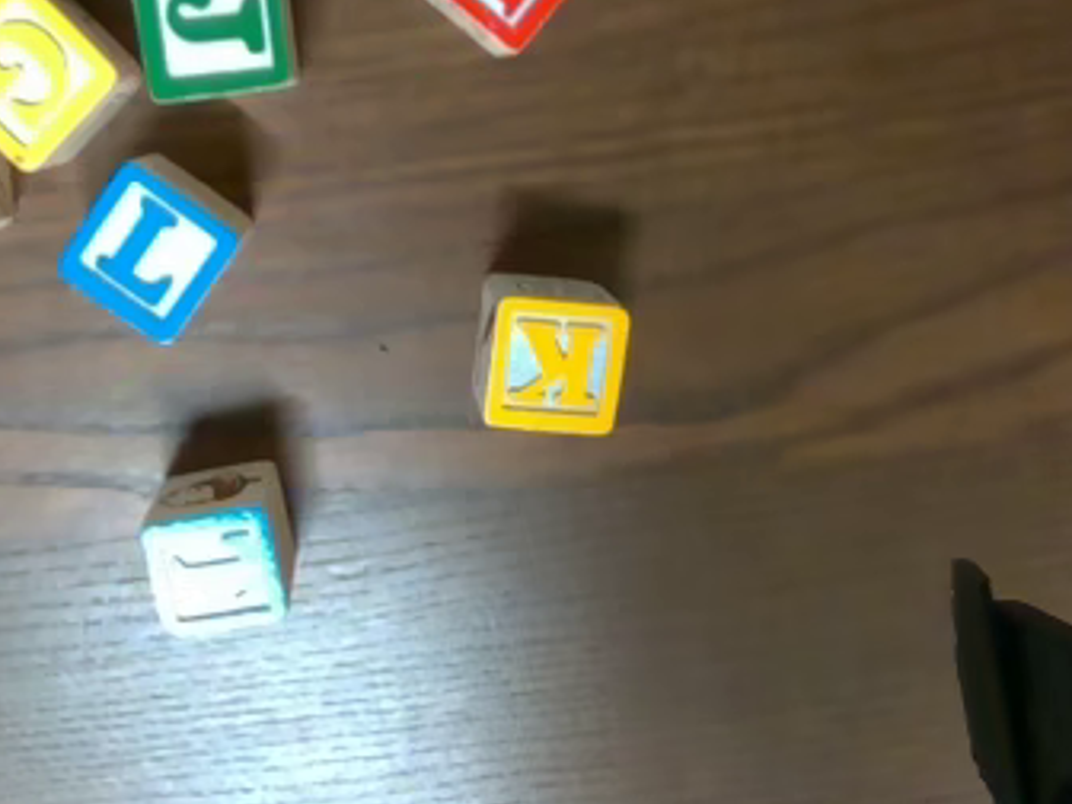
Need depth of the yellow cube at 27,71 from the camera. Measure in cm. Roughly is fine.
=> 22
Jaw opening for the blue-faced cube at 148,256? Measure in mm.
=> 30
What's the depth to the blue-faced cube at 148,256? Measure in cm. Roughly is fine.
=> 23
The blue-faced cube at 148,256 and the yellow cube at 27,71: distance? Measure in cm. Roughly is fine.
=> 5
